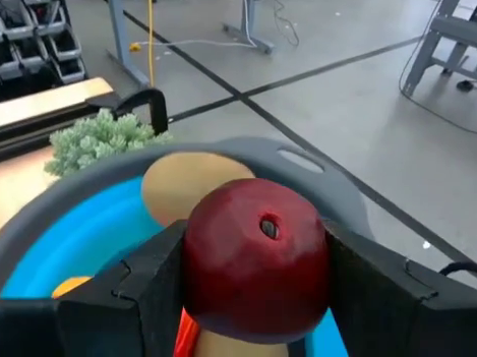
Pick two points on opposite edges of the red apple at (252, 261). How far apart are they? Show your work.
Physical size ≈ 4.0 cm
Edges: (183, 261), (329, 261)
Size in the image = 329 − 183 = 146 px
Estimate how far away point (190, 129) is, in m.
2.044
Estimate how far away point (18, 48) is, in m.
1.880
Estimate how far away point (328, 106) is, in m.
2.268
